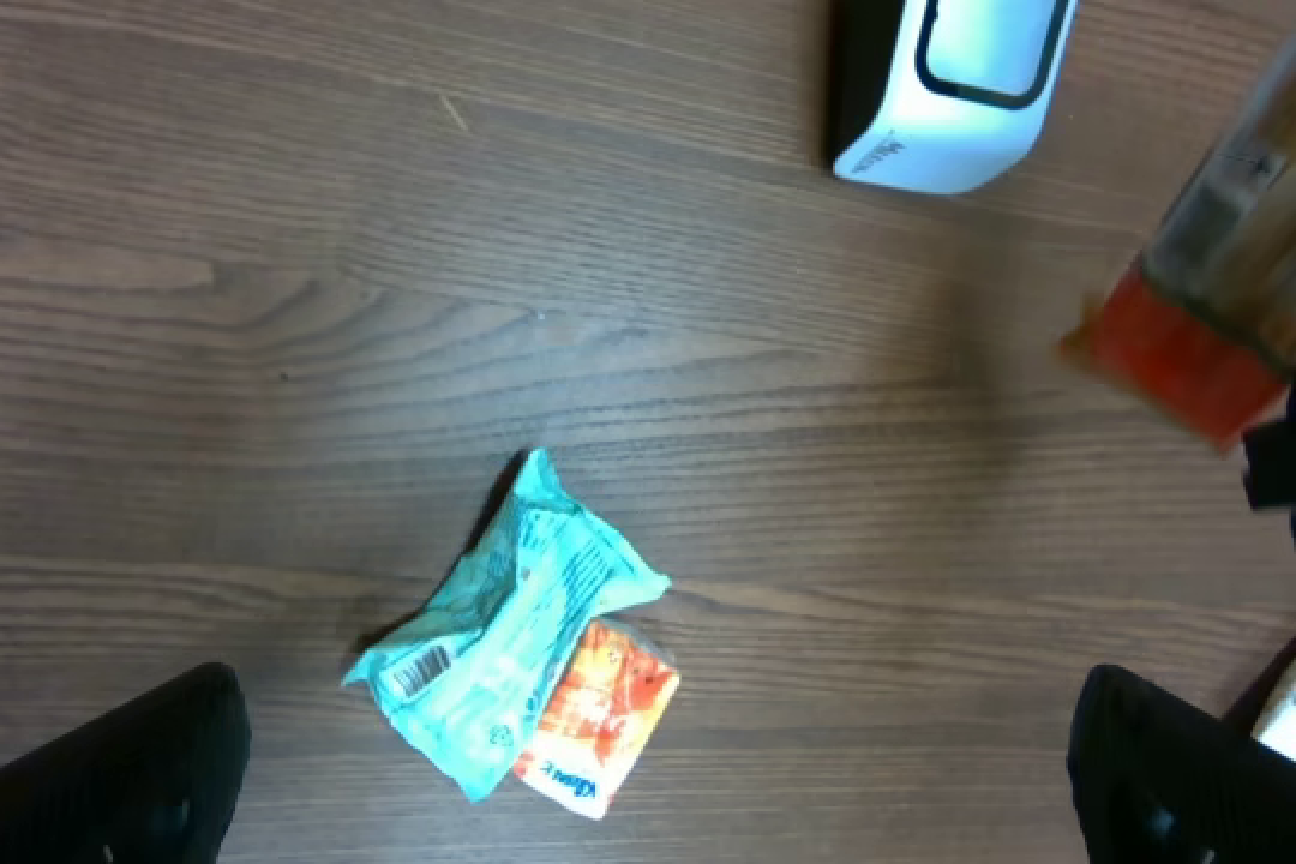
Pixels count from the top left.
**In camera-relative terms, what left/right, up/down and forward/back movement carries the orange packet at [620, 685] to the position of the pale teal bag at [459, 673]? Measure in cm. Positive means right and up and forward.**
(-6.5, 1.2, -2.1)

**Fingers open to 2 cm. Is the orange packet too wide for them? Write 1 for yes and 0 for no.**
1

